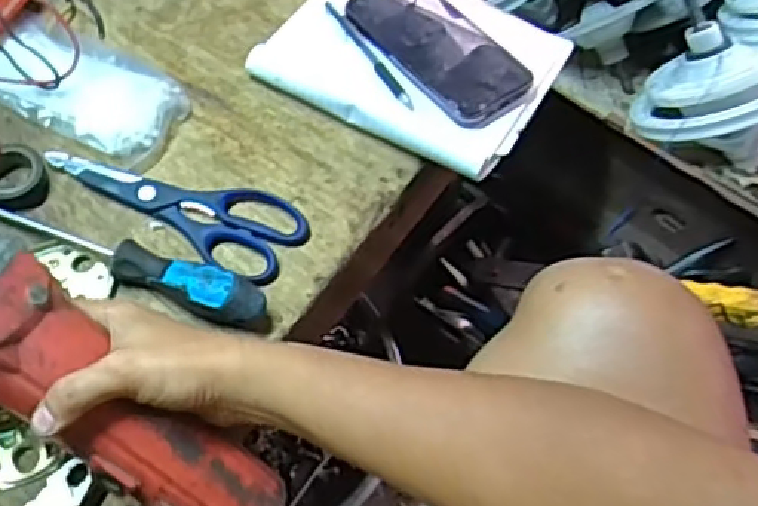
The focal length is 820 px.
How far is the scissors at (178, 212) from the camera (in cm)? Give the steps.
Edge pixels: (45, 152), (279, 259)
Physical size parallel to the image plane ≈ 19.8 cm
Size in the image = √((279 - 45)² + (259 - 152)²) = 257 px
Depth = focal length × physical size / size in the image = 820 × 19.8 / 257 = 63.2 cm
